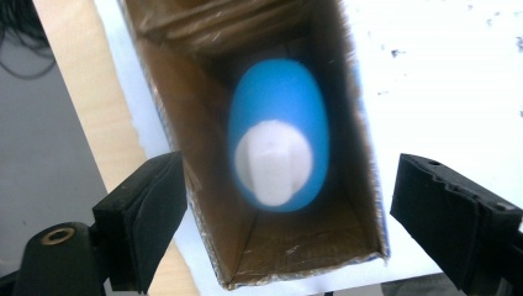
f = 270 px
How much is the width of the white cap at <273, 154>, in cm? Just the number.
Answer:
3.1
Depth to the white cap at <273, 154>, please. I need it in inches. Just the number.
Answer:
4.2
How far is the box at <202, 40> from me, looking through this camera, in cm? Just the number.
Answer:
19.0
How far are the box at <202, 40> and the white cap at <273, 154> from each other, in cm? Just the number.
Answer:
12.5
